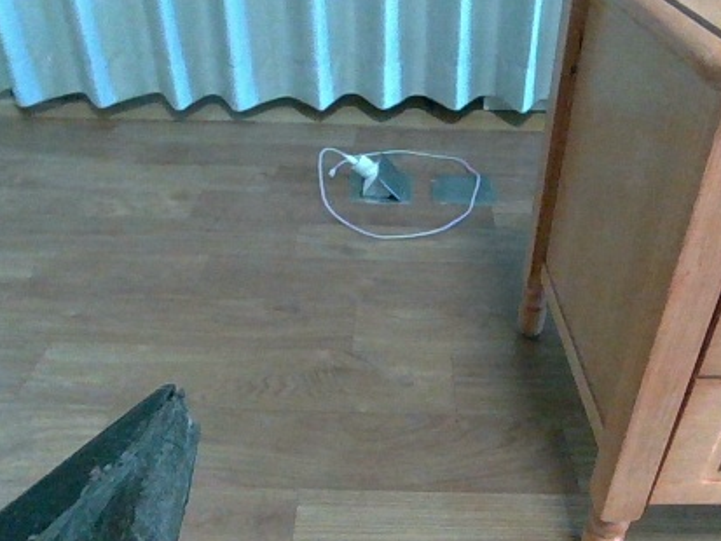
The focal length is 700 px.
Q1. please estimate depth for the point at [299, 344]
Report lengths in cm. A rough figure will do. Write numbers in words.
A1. ninety-five centimetres

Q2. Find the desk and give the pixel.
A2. [632, 196]

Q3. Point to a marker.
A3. not in this picture

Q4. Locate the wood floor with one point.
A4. [198, 299]

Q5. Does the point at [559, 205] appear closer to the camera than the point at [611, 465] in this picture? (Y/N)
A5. N

